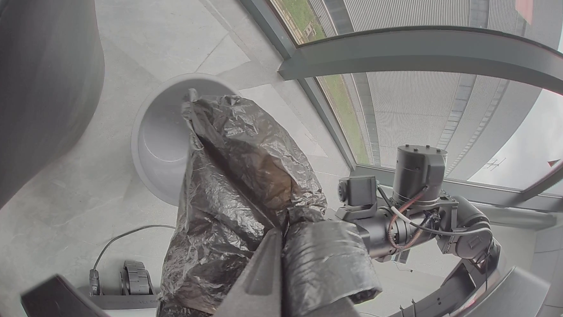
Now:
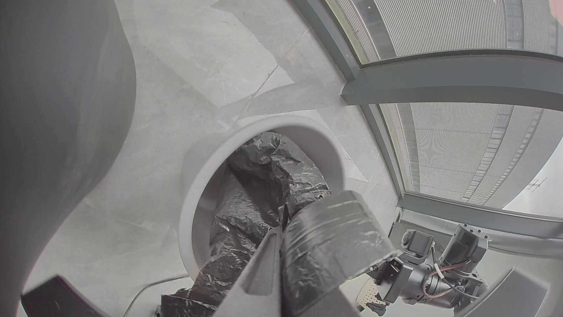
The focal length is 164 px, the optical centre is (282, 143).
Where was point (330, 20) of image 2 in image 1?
[266, 7]
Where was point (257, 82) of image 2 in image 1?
[198, 60]
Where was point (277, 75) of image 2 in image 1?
[215, 55]
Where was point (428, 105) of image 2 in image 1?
[360, 79]
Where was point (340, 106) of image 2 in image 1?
[277, 81]
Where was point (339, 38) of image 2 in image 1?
[275, 22]
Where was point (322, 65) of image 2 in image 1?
[258, 46]
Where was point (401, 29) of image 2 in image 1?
[327, 13]
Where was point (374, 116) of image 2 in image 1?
[311, 90]
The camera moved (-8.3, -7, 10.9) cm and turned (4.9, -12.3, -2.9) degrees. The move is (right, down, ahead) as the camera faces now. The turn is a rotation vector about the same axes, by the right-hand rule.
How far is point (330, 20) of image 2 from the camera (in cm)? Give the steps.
Same point in image 1: (266, 7)
Lens distortion: too large to triangulate
Depth ≈ 48.5 cm
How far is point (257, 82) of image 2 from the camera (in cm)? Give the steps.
Same point in image 1: (198, 60)
Lens distortion: too large to triangulate
Depth ≈ 39.4 cm
